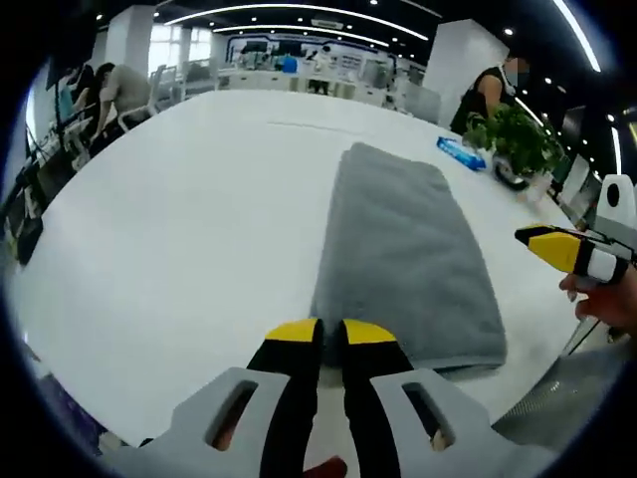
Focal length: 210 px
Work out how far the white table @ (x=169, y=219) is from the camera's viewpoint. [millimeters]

177

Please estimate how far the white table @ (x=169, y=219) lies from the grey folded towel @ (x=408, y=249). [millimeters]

241

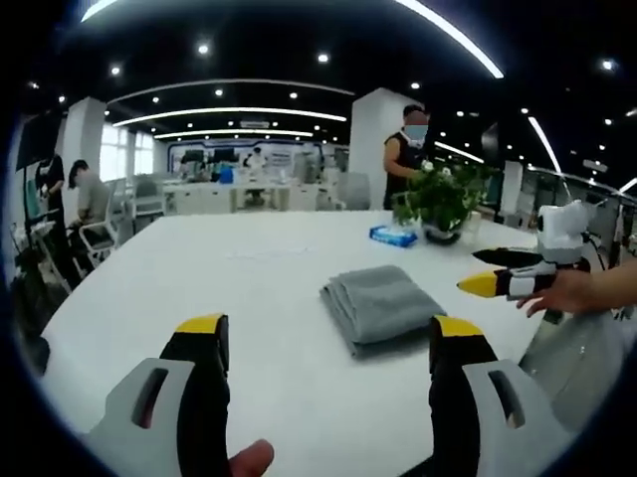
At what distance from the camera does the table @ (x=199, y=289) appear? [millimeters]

378

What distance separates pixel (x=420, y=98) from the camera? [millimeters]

3436

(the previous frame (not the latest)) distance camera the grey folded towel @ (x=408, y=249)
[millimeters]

181

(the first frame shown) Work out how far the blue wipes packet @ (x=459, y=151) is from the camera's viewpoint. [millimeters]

523

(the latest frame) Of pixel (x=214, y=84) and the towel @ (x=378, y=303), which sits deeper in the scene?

pixel (x=214, y=84)

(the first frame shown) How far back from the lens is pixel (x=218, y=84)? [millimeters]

1840

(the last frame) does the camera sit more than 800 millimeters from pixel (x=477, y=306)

No

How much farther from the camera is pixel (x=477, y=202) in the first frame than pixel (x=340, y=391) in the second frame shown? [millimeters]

144

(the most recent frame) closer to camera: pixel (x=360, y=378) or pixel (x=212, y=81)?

pixel (x=360, y=378)

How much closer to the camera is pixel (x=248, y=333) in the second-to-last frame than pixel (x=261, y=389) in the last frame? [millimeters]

68

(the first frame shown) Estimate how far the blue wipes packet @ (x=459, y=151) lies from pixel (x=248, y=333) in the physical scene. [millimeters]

690

